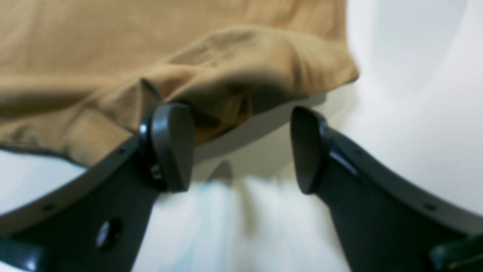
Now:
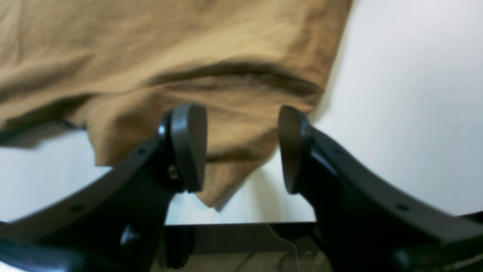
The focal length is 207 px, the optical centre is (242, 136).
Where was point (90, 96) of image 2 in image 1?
hidden
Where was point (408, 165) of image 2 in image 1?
out of view
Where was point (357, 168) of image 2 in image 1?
on the gripper
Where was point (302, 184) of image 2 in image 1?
on the gripper
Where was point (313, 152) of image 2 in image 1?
on the gripper
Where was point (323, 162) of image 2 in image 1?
on the gripper
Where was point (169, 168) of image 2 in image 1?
on the gripper
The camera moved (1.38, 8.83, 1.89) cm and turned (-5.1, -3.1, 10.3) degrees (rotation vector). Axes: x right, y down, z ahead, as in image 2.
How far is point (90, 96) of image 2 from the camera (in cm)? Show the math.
Same point in image 1: hidden, so can't triangulate
Depth ≈ 15.0 cm
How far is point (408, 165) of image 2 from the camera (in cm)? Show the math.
Same point in image 1: out of view, so can't triangulate
Depth ≈ 17.7 cm
